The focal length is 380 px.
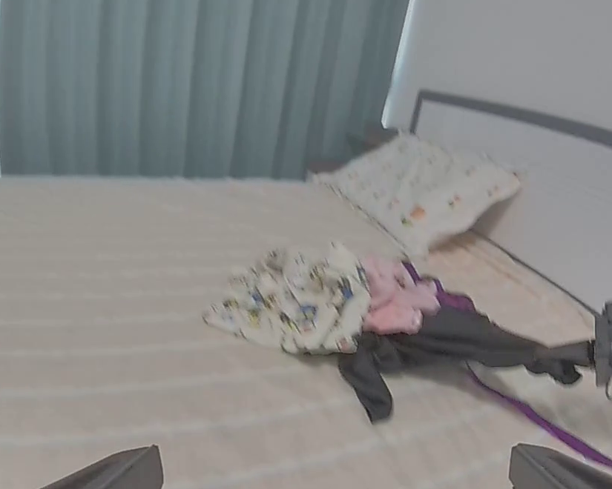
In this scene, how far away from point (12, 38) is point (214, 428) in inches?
67.58

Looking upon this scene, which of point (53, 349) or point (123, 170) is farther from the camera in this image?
point (123, 170)

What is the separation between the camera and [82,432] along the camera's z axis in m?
0.387

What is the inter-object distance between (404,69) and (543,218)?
1071 mm

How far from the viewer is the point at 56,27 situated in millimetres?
1290

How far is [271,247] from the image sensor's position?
36.46 inches

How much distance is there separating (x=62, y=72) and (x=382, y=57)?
142.8 cm

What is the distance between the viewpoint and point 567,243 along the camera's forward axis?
0.887m

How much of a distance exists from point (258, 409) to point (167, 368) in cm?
14.4

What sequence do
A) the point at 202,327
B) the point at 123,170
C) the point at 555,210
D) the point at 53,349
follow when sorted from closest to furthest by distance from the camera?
the point at 53,349 → the point at 202,327 → the point at 555,210 → the point at 123,170

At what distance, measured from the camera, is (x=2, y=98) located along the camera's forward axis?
4.345ft

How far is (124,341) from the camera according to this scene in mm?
546

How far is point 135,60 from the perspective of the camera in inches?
56.98

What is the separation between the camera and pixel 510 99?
3.608 ft

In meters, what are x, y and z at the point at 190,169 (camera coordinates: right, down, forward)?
(-0.528, -0.344, 1.717)

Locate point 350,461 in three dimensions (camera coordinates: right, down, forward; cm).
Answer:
(5.0, 25.7, 41.4)

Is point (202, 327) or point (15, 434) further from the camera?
point (202, 327)

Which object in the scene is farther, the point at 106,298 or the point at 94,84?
the point at 94,84

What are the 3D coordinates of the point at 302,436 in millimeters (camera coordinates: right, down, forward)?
(-7, 235, 440)

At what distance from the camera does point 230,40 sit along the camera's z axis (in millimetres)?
1527

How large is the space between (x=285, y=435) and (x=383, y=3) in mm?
1866

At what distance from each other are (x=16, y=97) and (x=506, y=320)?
1.910 meters

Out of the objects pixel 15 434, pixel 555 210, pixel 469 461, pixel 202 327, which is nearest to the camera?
pixel 15 434
